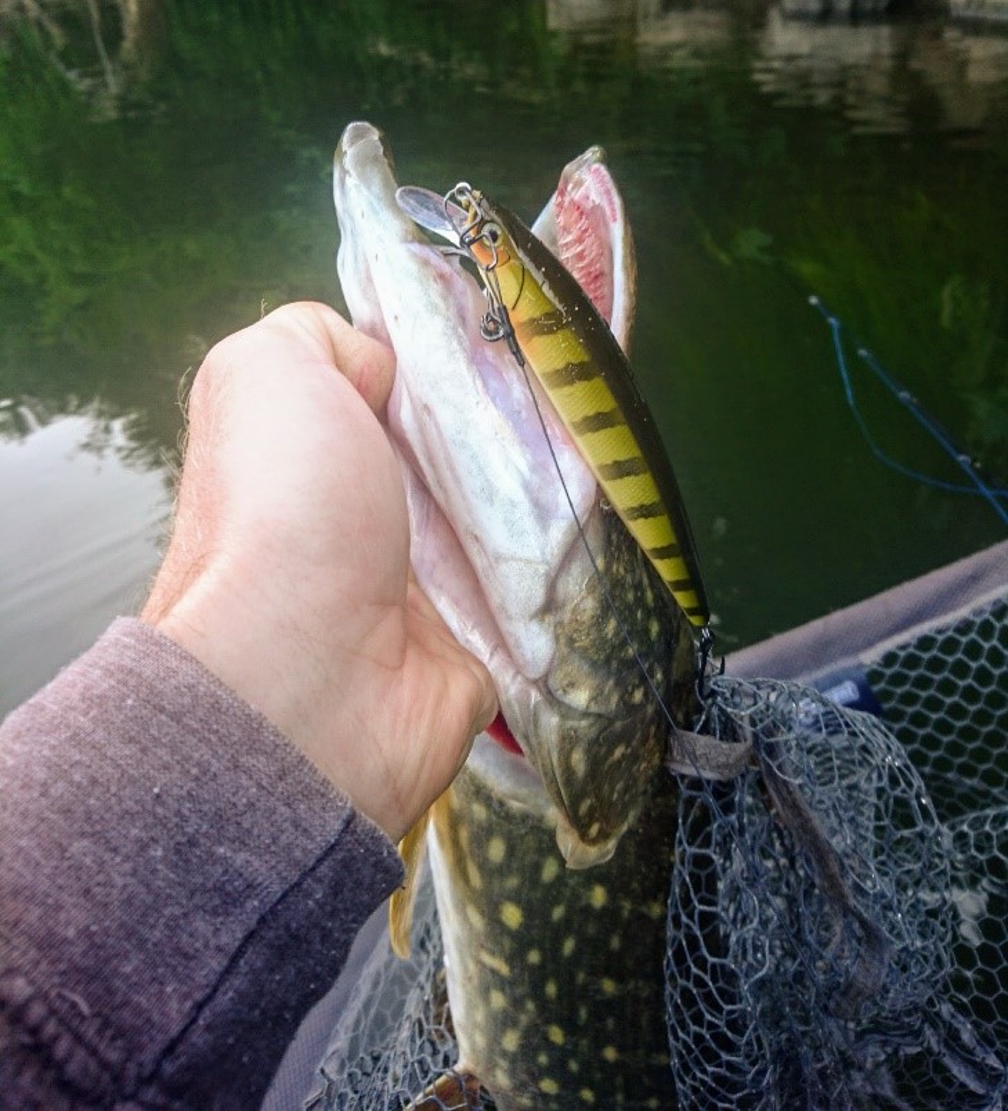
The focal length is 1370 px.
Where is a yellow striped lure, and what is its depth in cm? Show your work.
Location: (578, 378)
Opposite edges: (462, 183), (707, 623)
Span in pixels = sqrt((707 - 462)^2 + (623 - 183)^2) = 504 px
Real span ≈ 11.2 cm
Distance from the camera = focal length * real span / span in pixels = 1370 * 11.2 / 504 = 30.4 cm
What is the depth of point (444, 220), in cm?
29.8
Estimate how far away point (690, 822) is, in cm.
39.2
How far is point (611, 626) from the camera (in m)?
0.344
